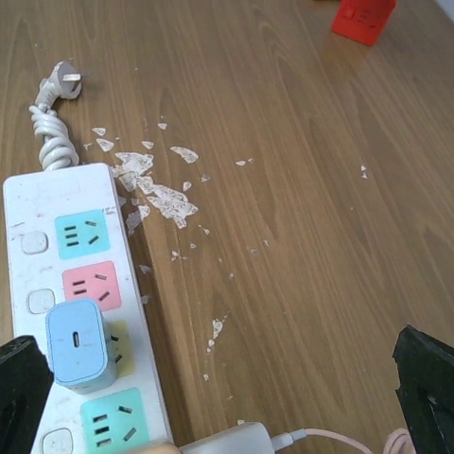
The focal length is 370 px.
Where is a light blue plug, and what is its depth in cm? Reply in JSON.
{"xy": [78, 335], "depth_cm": 18.8}
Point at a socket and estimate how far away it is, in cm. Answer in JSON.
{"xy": [114, 421], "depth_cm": 20.8}
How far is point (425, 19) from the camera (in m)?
0.516
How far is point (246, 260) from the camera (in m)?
0.301
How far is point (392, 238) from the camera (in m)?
0.332
